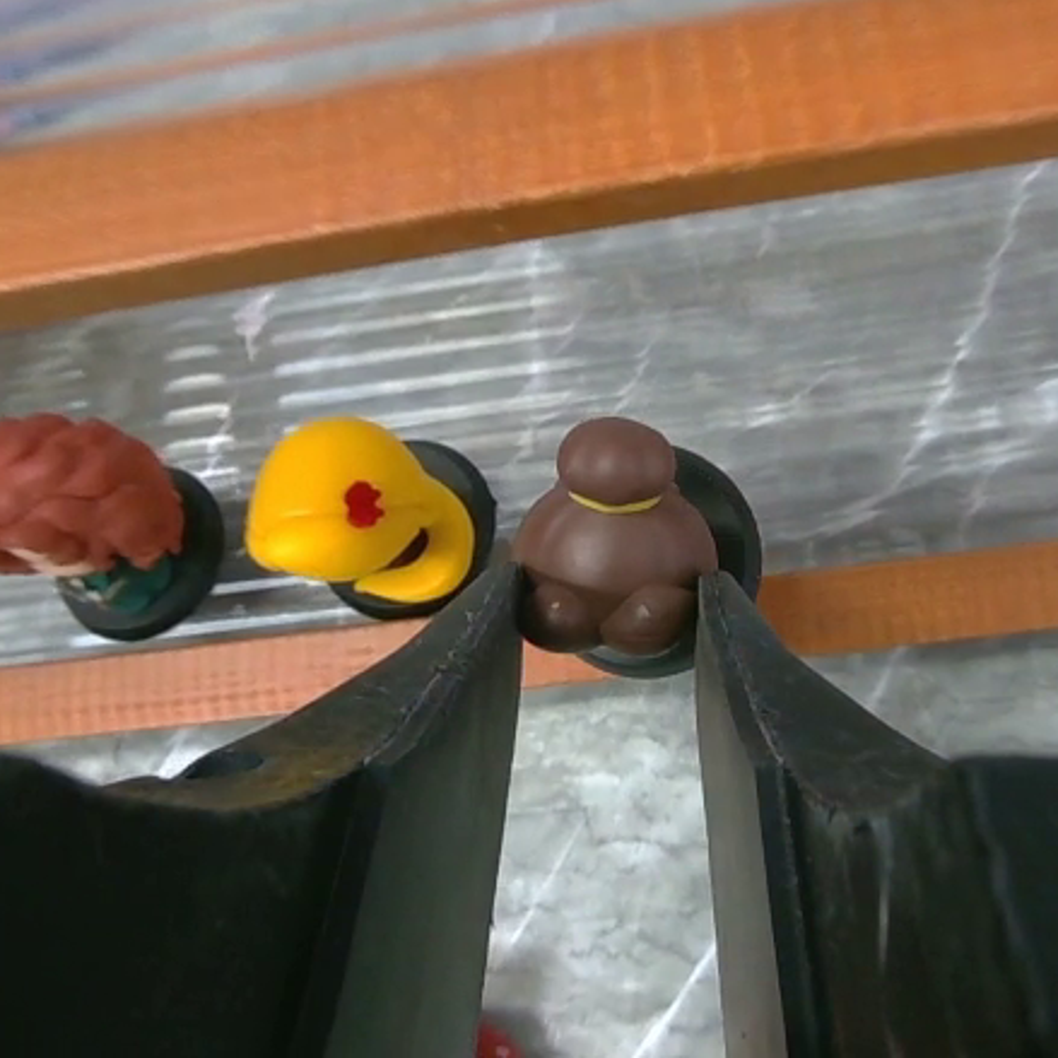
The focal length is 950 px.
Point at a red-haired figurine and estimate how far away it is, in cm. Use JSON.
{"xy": [56, 497], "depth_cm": 19.9}
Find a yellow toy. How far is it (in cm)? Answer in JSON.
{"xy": [384, 516], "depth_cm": 18.6}
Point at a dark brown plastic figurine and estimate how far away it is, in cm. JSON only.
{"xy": [639, 516], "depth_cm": 13.8}
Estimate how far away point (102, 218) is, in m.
0.110
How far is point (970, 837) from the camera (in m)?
0.032
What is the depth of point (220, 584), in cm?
25.4
